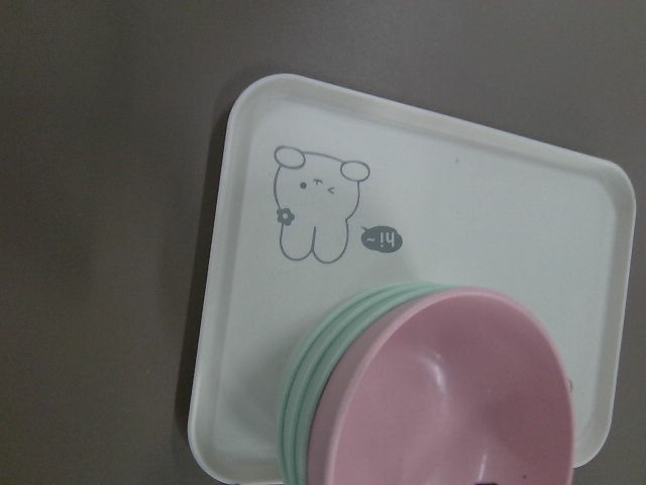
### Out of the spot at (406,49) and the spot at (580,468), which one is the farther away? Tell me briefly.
The spot at (580,468) is the more distant one.

